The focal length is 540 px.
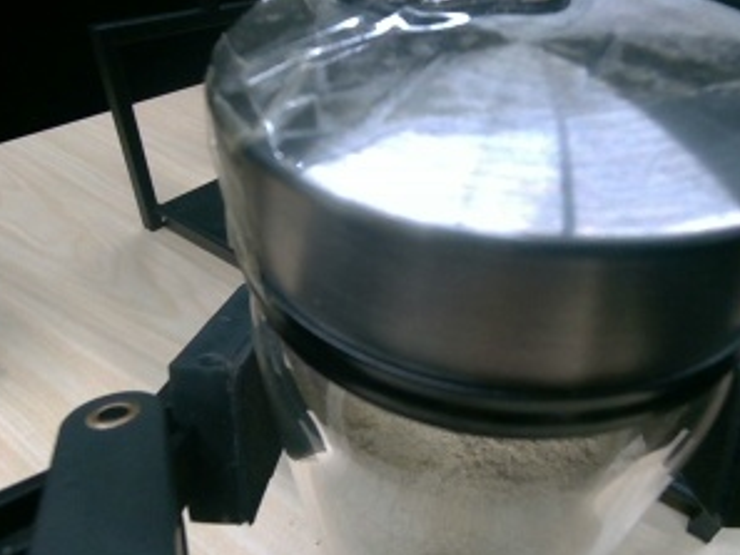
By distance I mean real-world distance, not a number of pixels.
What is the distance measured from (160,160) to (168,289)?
177 mm

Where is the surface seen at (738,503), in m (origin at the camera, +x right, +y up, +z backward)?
(0.051, -0.031, -0.071)

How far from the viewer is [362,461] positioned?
6.4 cm

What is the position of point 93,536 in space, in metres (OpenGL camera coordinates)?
(-0.025, -0.024, -0.052)

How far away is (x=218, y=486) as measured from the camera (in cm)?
7.5

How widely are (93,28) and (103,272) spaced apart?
141 millimetres

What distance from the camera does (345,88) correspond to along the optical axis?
55mm

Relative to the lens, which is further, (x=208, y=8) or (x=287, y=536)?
(x=208, y=8)

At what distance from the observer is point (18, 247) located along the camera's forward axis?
368 millimetres

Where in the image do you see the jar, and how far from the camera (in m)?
[536,210], 0.043 m

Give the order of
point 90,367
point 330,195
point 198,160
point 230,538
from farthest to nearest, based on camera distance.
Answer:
1. point 198,160
2. point 90,367
3. point 230,538
4. point 330,195

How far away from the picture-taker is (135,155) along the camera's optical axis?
355mm

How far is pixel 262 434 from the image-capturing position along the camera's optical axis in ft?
0.27

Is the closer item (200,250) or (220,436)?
(220,436)

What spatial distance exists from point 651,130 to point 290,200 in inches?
1.36

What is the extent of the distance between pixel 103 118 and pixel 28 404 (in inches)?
13.62

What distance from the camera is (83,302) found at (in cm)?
32.9

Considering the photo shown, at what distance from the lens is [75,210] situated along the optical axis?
0.41 metres
